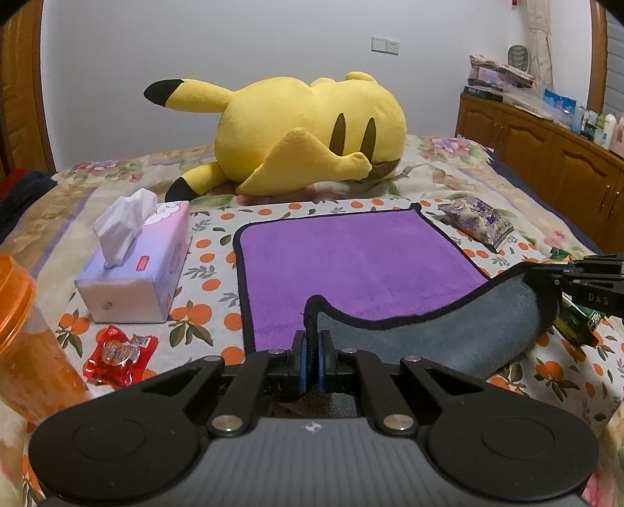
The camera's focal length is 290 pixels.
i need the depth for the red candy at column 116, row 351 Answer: Approx. 20 centimeters.
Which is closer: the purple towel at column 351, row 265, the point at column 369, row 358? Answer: The point at column 369, row 358.
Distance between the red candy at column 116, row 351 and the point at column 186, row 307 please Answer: Approx. 9 centimeters.
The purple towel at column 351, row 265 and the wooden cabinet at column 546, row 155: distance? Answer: Approx. 139 centimeters.
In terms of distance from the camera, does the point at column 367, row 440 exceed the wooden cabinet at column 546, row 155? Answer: No.
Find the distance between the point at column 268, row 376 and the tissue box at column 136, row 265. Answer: Approx. 20 centimeters.
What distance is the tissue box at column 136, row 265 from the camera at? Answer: Approx. 22 centimeters.
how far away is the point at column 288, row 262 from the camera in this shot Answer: Approx. 33 centimeters.
